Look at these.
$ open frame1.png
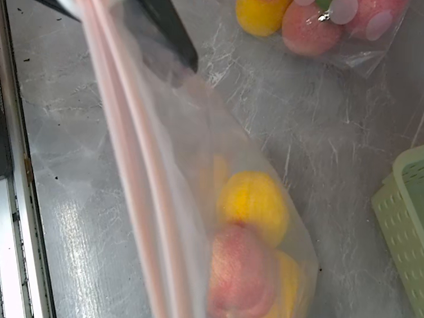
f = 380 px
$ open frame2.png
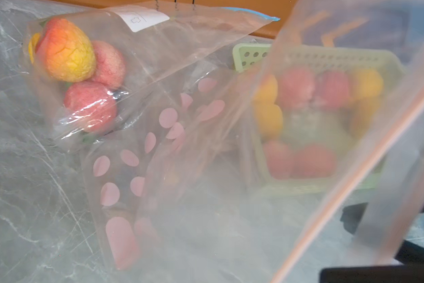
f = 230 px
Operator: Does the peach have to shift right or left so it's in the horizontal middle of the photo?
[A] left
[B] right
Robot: [B] right
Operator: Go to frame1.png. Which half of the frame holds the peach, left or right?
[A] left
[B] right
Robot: [B] right
